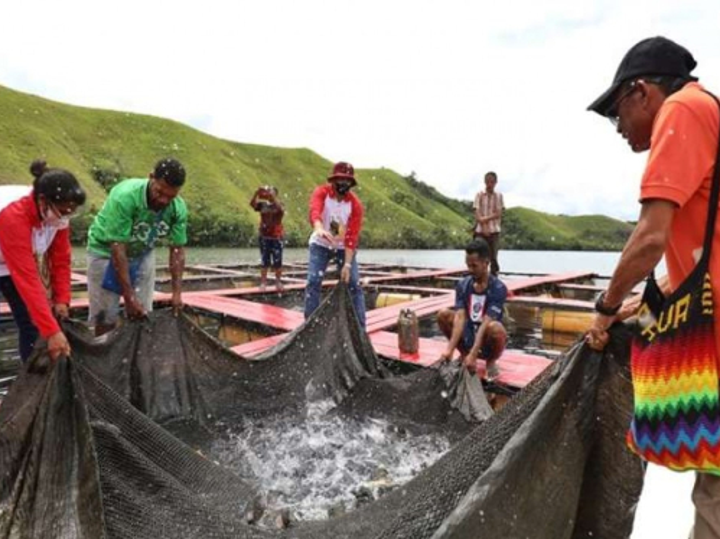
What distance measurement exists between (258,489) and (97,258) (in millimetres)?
2580

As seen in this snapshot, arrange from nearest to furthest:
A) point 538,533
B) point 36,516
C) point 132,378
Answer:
1. point 538,533
2. point 36,516
3. point 132,378

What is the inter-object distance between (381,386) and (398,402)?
26cm

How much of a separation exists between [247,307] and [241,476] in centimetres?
547

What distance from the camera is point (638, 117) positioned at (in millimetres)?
1618

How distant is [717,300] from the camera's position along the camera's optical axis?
142 centimetres

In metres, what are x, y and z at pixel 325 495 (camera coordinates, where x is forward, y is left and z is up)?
(3.39, 0.24, -1.58)

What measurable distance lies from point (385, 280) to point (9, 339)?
332 inches

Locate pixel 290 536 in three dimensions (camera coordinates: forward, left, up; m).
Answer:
(2.38, 0.34, -1.31)

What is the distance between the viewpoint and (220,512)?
2.58 meters

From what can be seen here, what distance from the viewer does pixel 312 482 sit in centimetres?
356

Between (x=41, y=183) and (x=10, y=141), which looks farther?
(x=10, y=141)

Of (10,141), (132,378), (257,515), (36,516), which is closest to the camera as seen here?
(36,516)

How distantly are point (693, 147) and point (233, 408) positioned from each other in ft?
13.1

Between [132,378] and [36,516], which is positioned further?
[132,378]

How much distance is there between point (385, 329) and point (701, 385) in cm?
596

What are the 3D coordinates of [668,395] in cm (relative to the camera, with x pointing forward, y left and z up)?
(145, -98, -40)

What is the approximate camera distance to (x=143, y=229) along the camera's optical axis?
4.37 m

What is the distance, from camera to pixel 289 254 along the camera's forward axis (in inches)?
1463

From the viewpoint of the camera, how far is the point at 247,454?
12.5ft

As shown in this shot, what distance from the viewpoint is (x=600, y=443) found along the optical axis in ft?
5.89

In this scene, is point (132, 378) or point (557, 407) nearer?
point (557, 407)

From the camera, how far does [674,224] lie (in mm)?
1536
